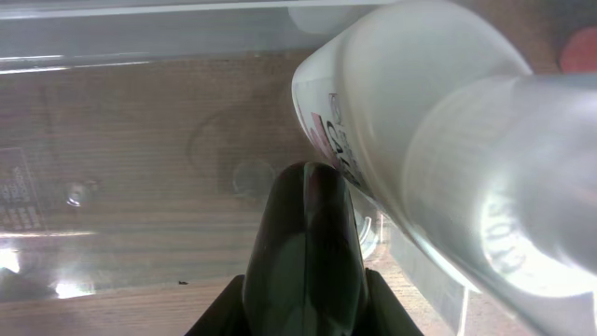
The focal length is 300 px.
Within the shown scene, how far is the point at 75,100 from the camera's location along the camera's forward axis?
0.434 ft

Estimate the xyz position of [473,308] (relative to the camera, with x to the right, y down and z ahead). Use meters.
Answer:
(0.108, 0.086, 0.182)

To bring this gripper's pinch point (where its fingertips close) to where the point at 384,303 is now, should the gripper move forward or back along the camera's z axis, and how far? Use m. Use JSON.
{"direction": "back", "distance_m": 0.029}

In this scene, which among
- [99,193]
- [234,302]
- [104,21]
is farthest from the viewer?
[99,193]

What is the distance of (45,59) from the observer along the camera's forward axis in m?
0.13

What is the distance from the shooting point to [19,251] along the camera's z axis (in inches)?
5.92

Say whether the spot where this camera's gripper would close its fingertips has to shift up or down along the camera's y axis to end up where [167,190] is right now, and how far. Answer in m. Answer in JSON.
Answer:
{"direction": "up", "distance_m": 0.023}

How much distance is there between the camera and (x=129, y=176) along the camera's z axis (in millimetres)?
144

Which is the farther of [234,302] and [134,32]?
[134,32]

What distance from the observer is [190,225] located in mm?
154

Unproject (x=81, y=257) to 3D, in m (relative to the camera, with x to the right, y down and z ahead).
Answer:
(-0.110, 0.046, 0.154)

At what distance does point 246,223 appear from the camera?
0.16 meters

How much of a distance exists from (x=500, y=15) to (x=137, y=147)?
177mm

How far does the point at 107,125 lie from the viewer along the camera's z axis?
0.14 m

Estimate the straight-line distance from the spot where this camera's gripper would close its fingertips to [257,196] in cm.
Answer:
6.4

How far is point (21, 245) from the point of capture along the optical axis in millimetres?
150

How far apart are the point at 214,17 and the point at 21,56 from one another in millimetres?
82

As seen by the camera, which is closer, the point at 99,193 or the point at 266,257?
the point at 266,257

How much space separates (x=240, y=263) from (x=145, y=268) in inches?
1.95

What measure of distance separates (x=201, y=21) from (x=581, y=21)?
0.17 metres

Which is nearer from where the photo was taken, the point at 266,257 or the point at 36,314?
the point at 266,257

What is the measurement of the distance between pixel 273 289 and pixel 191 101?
97 mm

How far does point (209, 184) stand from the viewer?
14.8cm

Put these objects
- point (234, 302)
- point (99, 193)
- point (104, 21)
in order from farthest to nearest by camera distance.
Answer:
point (99, 193) > point (104, 21) > point (234, 302)

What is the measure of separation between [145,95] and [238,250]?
0.09 metres

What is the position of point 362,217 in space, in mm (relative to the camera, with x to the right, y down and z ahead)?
(34, 26, 155)

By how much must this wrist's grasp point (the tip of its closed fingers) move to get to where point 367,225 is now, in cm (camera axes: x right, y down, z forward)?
(3.8, -0.4, 6.3)
